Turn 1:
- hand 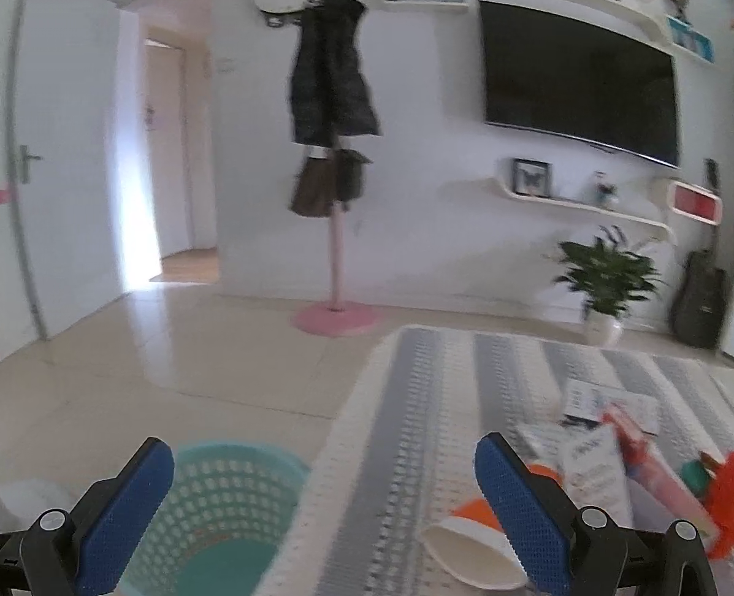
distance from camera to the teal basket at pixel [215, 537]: 1.5 feet
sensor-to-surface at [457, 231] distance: 5.7 feet
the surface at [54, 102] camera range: 4.1 feet
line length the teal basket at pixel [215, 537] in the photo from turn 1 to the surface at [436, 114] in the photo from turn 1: 5.7 feet
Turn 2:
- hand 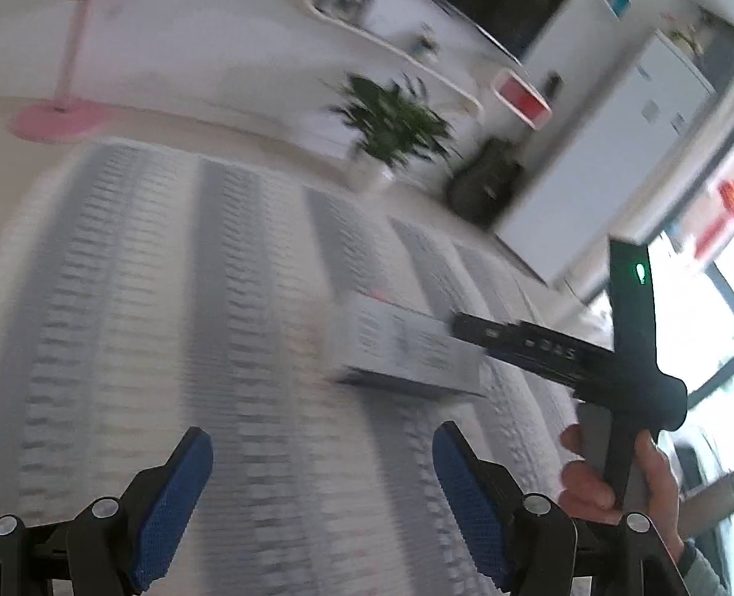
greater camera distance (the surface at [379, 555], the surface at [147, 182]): the surface at [147, 182]
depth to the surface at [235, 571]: 0.4 feet
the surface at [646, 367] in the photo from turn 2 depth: 0.6 feet
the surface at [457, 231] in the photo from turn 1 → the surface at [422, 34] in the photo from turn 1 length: 3.2 feet
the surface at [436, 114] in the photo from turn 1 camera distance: 5.1 feet
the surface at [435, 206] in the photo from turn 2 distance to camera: 6.3 feet
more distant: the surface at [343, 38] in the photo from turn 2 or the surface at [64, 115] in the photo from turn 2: the surface at [343, 38] in the photo from turn 2
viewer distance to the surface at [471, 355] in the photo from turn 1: 1.8 feet
